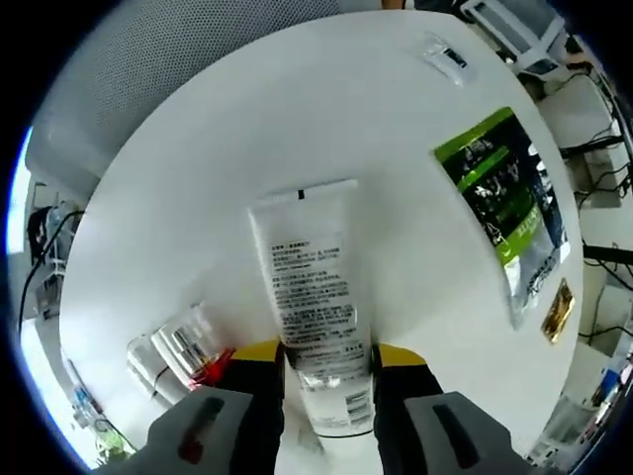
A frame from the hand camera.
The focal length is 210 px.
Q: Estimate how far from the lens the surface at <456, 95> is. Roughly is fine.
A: 10cm
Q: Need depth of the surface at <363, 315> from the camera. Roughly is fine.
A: 10cm
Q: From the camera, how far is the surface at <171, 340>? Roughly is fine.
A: 9cm
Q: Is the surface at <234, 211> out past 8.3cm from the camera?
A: yes
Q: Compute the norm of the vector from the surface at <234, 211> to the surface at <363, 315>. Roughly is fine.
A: 9cm
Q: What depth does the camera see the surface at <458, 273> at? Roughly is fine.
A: 11cm
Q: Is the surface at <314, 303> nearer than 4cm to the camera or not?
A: no
